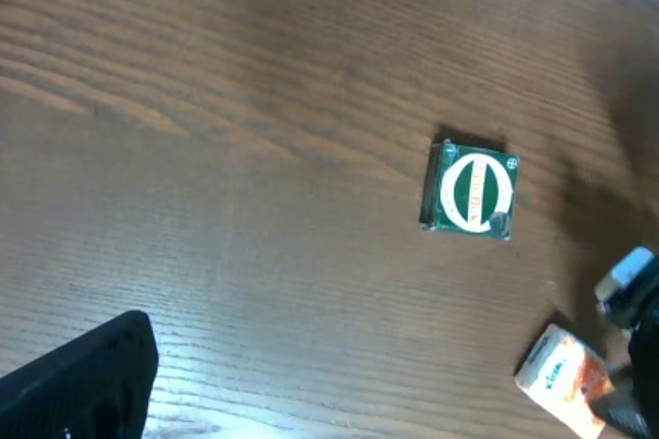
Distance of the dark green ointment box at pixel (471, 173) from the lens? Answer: 36 centimeters
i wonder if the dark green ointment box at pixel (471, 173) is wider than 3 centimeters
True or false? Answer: true
